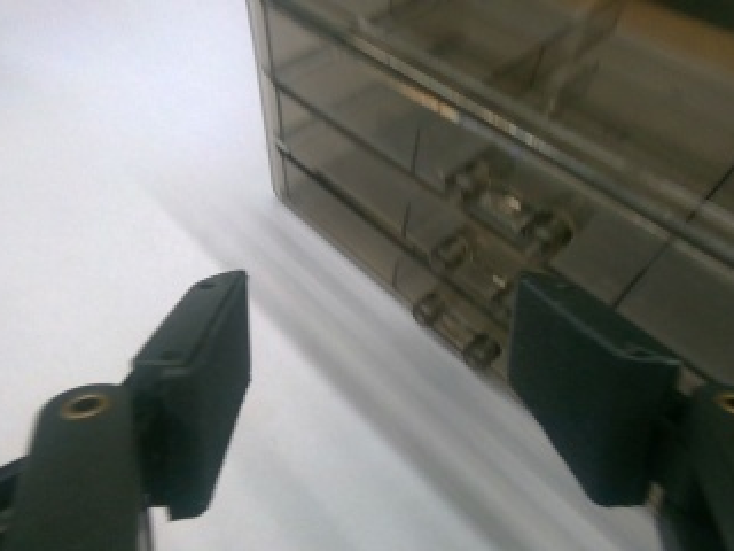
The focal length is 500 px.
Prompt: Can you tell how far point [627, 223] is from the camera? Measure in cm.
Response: 12.0 cm.

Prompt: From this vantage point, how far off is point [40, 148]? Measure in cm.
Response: 26.4 cm.

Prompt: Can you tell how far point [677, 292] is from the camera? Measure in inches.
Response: 4.8 in.

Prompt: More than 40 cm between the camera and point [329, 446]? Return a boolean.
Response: False

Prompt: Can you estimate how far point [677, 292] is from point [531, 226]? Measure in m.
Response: 0.036 m.

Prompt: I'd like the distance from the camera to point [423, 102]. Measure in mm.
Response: 144 mm.

